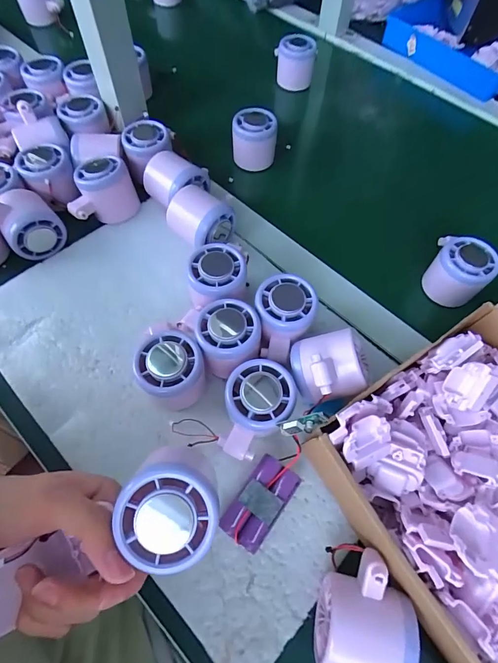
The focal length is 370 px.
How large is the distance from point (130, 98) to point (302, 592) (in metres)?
0.875

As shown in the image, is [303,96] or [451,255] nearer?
[451,255]

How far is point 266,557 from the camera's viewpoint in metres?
0.281

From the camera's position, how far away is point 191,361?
297 mm

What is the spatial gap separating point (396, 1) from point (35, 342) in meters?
0.754

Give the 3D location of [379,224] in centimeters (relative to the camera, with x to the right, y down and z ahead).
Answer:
(35.5, -29.1, 99.5)

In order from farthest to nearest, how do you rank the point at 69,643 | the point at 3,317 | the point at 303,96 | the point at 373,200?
1. the point at 373,200
2. the point at 303,96
3. the point at 3,317
4. the point at 69,643

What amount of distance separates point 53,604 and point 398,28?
2.904ft

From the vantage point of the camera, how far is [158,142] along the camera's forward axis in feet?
1.409

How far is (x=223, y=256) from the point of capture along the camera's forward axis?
0.342 meters

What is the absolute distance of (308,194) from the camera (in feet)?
3.178

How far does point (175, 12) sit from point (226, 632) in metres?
0.956

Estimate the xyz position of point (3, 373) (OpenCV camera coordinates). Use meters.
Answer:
(-0.233, 0.039, 0.347)

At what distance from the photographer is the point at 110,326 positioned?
0.365m

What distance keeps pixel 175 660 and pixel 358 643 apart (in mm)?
219

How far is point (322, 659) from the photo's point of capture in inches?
9.10

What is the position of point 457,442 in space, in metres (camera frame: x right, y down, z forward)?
(0.158, 0.084, 0.278)

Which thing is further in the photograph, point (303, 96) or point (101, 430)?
point (303, 96)

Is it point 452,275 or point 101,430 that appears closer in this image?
point 101,430

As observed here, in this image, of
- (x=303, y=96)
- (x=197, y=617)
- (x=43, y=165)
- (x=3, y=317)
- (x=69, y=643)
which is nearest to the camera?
(x=197, y=617)

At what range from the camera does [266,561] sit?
0.919 ft

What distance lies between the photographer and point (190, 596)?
0.269 m

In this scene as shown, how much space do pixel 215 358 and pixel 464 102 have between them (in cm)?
59.2
